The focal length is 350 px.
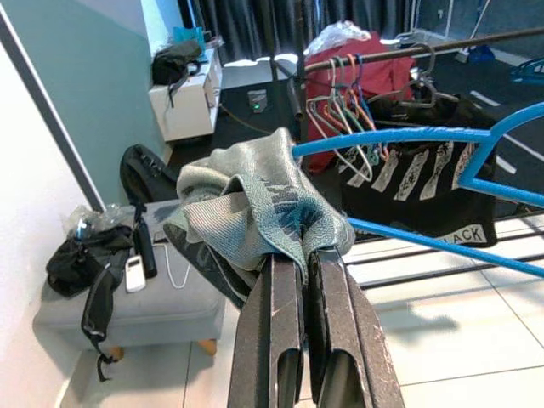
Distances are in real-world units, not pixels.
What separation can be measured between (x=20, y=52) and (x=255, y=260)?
4.235ft

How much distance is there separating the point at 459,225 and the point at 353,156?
13.41 inches

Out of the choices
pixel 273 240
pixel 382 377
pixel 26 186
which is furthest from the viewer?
pixel 26 186

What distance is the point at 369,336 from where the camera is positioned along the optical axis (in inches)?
2.79

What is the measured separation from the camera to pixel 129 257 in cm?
100.0

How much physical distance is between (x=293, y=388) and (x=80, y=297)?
103.9 cm

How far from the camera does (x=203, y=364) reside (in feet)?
3.53

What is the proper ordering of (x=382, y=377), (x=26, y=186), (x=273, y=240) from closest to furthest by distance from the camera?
1. (x=382, y=377)
2. (x=273, y=240)
3. (x=26, y=186)

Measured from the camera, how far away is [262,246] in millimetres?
93

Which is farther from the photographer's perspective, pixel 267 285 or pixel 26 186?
pixel 26 186

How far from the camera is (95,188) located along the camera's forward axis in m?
1.29

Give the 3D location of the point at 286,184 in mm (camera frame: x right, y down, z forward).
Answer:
(4, -6, 112)

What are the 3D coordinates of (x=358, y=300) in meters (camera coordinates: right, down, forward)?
(0.019, 0.022, 0.078)

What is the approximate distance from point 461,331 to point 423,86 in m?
0.78

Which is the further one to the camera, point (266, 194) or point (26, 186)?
point (26, 186)

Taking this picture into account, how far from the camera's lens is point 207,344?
3.470 feet

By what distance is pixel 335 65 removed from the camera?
781 mm

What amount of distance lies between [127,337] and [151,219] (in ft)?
1.24

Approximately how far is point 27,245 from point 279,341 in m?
1.10

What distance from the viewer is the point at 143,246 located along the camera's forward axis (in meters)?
1.02

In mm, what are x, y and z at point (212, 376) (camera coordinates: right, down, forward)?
(-190, 531, 1043)

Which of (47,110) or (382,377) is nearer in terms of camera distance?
(382,377)

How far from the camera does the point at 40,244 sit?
38.53 inches
